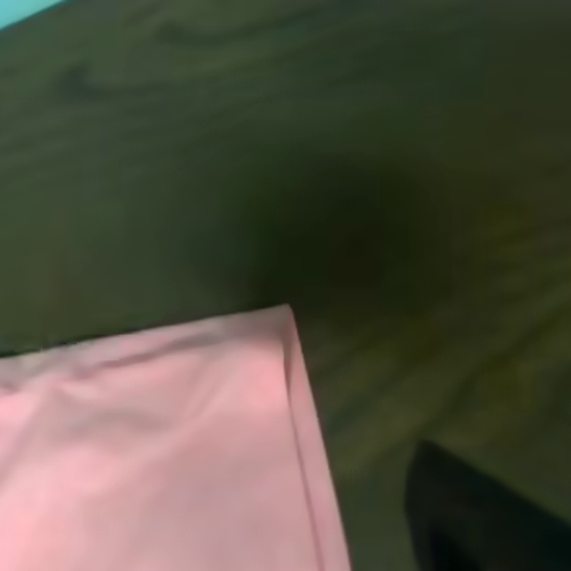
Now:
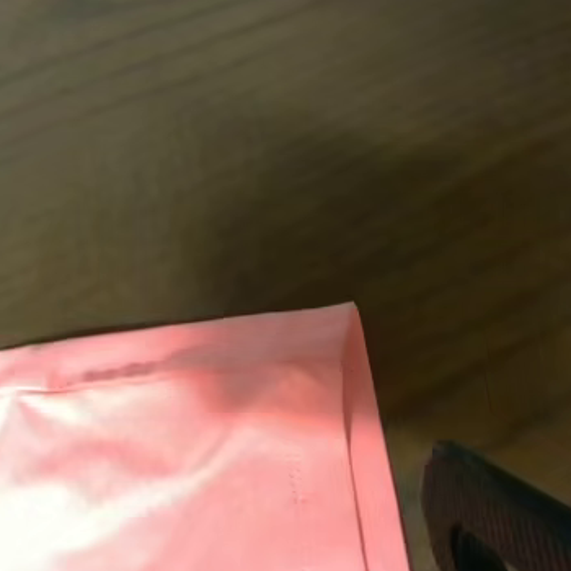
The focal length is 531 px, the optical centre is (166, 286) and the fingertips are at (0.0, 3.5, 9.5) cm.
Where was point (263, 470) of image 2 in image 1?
[233, 419]
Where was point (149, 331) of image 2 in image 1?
[146, 332]
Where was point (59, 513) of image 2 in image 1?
[86, 464]
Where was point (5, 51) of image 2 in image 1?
[18, 122]
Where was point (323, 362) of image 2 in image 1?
[270, 345]
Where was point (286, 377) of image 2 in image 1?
[246, 356]
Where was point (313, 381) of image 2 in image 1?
[264, 358]
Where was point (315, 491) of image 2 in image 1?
[269, 430]
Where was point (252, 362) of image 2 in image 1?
[222, 348]
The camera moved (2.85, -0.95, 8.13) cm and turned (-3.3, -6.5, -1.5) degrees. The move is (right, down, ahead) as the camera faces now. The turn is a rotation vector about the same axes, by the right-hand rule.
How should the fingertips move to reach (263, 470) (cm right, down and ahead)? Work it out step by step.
Same point in image 1: (233, 419)
Lens distortion: small
With the camera's turn undone = (233, 419) rotated by (3.3, 6.5, 1.5) degrees = (291, 392)
Shift in y = 392 − 470 = -78 px
Pixels from centre = 392 − 286 = 106 px
Depth = (focal length × move down − pixels from centre × move ahead) ÷ shift = (531 × (-0.95) − 106 × 8.13) ÷ (-78) = (-504.45 − 861.78) ÷ (-78) = -1366.23 ÷ (-78) = 17.5 cm
Right of the camera = (x − centre x) × depth ÷ focal length = (263 − 166) × 17.5 ÷ 531 = 3.2 cm
Down from the camera = (y − centre y) × depth ÷ focal length = (470 − 286) × 17.5 ÷ 531 = 6.1 cm
Offset = (right, down, depth) − fingertips = (3.2, 6.1, 17.5) − (0.0, 3.5, 9.5) = (3.2, 2.6, 8.0) cm
If I closed now, would that point be between the fingertips? no
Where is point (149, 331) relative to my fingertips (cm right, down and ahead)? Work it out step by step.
Same point in image 1: (146, 332)
Lens distortion: small
With the camera's turn undone = (146, 332) rotated by (3.3, 6.5, 1.5) degrees = (206, 302)
Shift in x = 206 − 149 = 57 px
Pixels from centre = 206 − 166 = 40 px
Depth = (focal length × move right − pixels from centre × move ahead) ÷ shift = (531 × 2.85 − 40 × 8.13) ÷ 57 = (1513.35 − 325.2) ÷ 57 = 1188.15 ÷ 57 = 20.8 cm
Right of the camera = (x − centre x) × depth ÷ focal length = (149 − 166) × 20.8 ÷ 531 = -0.7 cm
Down from the camera = (y − centre y) × depth ÷ focal length = (331 − 286) × 20.8 ÷ 531 = 1.8 cm
Offset = (right, down, depth) − fingertips = (-0.7, 1.8, 20.8) − (0.0, 3.5, 9.5) = (-0.7, -1.7, 11.3) cm
If I closed now, would that point be between the fingertips? no
